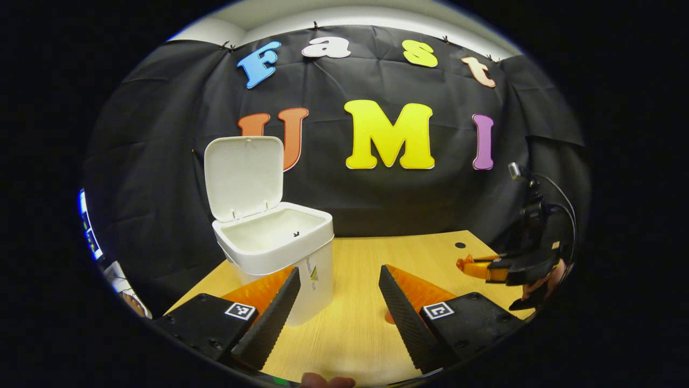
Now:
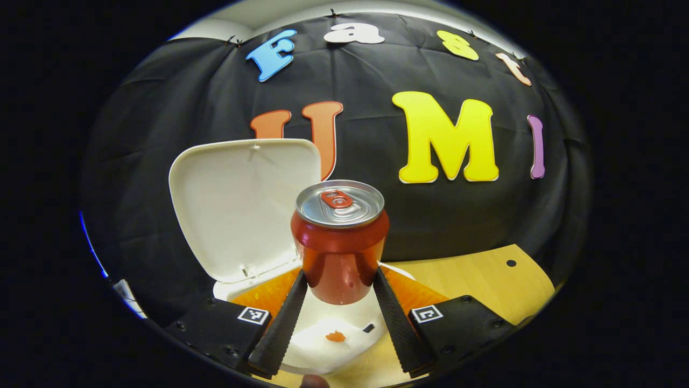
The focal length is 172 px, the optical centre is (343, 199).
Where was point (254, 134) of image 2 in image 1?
[240, 132]
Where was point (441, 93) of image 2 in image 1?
[385, 100]
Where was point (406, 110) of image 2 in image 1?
[354, 114]
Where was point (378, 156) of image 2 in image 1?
[331, 148]
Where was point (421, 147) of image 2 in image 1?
[363, 142]
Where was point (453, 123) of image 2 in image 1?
[392, 123]
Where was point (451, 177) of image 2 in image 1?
[388, 164]
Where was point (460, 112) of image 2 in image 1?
[400, 115]
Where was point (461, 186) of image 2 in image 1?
[399, 172]
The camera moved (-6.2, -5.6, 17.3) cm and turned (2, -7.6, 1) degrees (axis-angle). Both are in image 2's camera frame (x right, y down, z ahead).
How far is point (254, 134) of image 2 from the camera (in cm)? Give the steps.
In image 1: (240, 132)
Lens distortion: too large to triangulate
Depth ≈ 47.9 cm
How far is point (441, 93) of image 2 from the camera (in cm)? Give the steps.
In image 1: (385, 100)
Lens distortion: too large to triangulate
Depth ≈ 36.6 cm
